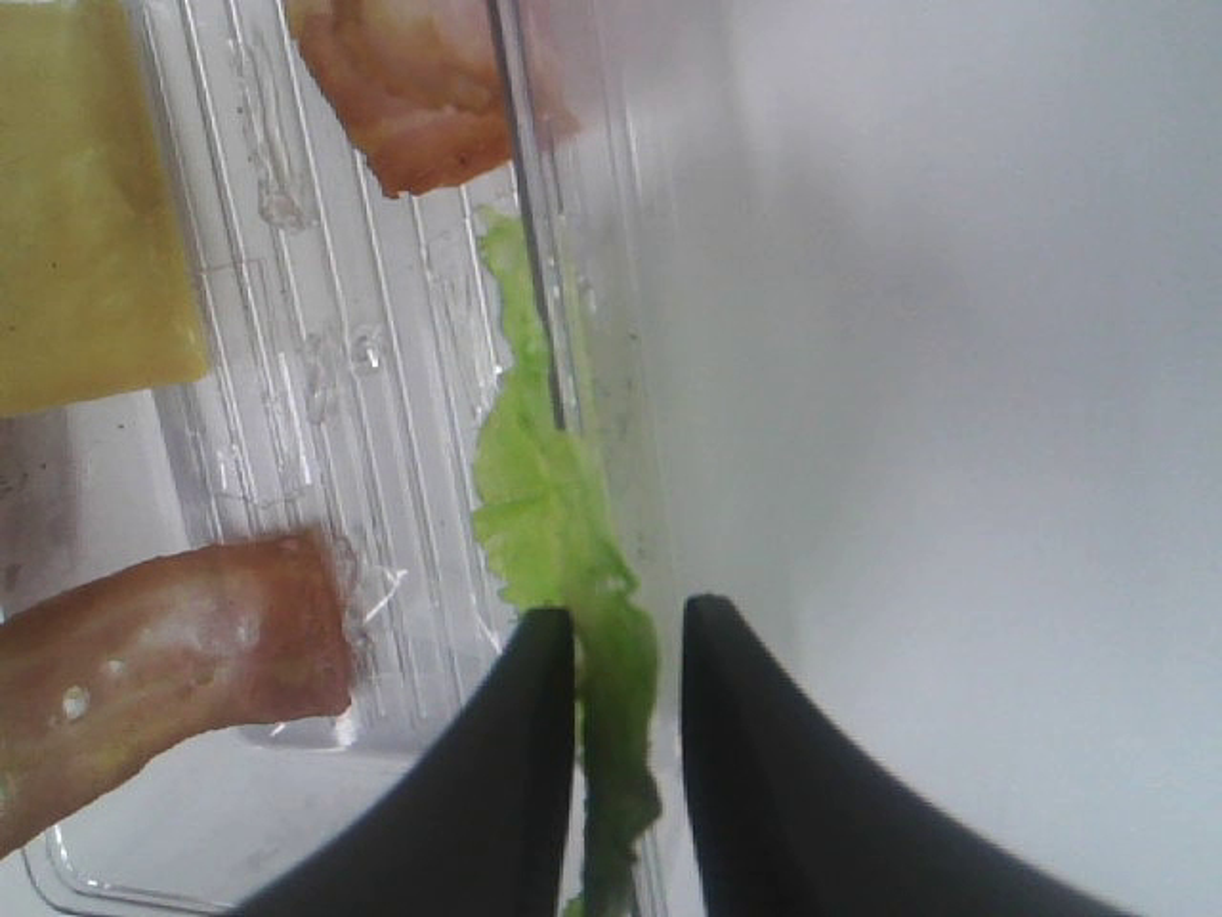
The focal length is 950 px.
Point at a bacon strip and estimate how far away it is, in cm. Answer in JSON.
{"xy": [167, 650], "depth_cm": 21.2}
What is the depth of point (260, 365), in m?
0.20
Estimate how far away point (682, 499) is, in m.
0.18
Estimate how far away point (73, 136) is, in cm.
18.7
